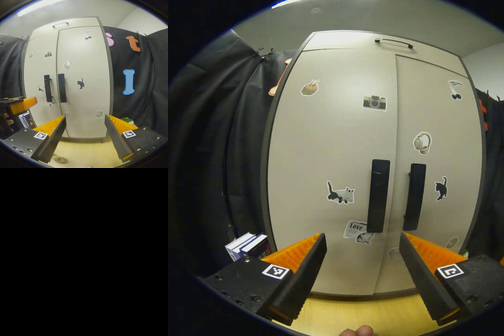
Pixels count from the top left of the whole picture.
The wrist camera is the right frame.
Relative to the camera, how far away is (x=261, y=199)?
27.9cm

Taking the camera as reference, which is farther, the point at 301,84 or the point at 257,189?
the point at 257,189

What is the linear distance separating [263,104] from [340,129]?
59.7cm

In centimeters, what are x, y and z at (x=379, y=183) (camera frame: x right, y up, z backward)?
(6.7, -2.8, -22.4)

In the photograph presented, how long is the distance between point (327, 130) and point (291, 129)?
0.07m

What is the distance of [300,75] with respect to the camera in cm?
26.3

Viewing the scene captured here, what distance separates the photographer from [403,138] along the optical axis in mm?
247

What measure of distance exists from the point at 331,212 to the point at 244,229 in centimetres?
64.7

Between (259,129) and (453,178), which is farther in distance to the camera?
(259,129)

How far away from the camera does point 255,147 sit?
62.9 centimetres

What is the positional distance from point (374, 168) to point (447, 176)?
166 mm

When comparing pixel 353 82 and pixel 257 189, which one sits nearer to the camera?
pixel 353 82

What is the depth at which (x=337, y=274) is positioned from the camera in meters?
0.26

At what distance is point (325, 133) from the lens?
0.26 meters

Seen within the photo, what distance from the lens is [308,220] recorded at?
262mm

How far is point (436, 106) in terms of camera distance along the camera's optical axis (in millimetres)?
241

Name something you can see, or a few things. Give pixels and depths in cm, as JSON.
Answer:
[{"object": "pale cabinet", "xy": [326, 154], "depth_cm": 25.7}]

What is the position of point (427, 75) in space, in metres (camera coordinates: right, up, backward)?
(0.205, 0.259, -0.241)
